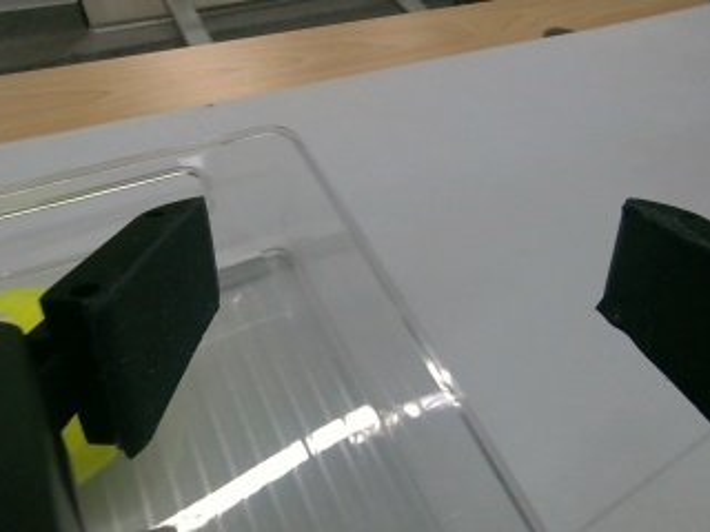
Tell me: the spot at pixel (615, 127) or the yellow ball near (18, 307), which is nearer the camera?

The yellow ball near (18, 307)

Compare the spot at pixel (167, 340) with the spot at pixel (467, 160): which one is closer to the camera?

The spot at pixel (167, 340)

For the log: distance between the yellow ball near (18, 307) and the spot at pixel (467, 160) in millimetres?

~247 millimetres

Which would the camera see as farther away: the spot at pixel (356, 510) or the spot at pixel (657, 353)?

The spot at pixel (356, 510)

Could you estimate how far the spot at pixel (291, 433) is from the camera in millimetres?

~192 millimetres

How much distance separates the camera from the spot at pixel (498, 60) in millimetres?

~390 millimetres

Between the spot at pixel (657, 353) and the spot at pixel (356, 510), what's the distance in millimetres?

~131 millimetres

